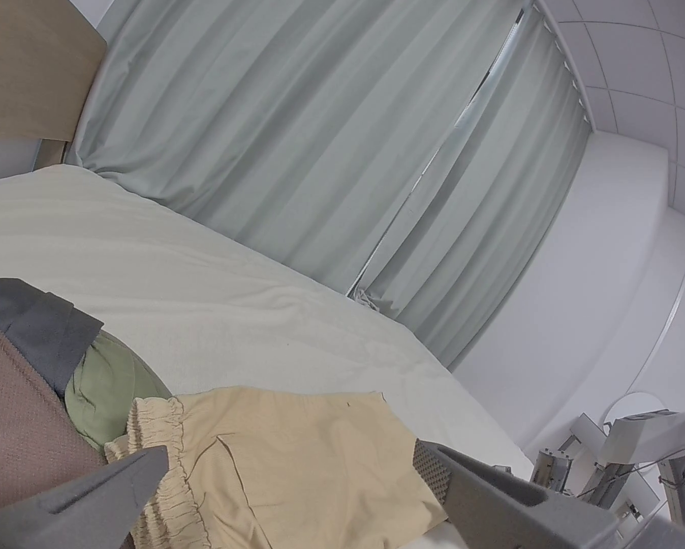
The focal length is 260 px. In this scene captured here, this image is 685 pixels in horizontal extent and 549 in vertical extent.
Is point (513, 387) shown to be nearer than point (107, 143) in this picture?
No

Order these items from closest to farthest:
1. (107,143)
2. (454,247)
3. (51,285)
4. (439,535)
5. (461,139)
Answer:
(51,285)
(439,535)
(107,143)
(461,139)
(454,247)

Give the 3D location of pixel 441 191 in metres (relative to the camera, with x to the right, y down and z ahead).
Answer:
(0.546, -0.459, 1.435)

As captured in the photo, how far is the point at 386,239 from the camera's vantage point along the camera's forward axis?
142.8 centimetres

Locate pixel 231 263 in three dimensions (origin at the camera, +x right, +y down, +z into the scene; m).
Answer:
(-0.326, -0.040, 0.745)

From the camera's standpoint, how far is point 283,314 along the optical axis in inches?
24.21

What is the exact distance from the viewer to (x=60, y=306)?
6.10 inches

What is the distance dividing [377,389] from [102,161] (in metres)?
1.177

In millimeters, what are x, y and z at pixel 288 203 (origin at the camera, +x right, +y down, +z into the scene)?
(-224, -311, 1128)

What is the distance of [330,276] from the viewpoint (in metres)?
1.379

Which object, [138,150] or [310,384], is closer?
[310,384]

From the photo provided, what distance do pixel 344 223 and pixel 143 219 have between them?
880 millimetres

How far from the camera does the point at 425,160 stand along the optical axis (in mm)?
1321

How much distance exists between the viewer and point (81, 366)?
13.2 centimetres

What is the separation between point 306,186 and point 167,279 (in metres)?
0.830

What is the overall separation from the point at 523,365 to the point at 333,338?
1889 mm

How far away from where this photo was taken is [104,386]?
0.137m

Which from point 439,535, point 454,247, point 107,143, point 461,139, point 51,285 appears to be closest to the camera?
point 51,285

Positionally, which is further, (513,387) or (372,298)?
(513,387)

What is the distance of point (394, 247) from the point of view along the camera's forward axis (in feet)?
4.809

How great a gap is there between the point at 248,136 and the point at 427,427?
3.741 ft

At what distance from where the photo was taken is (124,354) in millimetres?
180

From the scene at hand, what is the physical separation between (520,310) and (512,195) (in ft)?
2.923
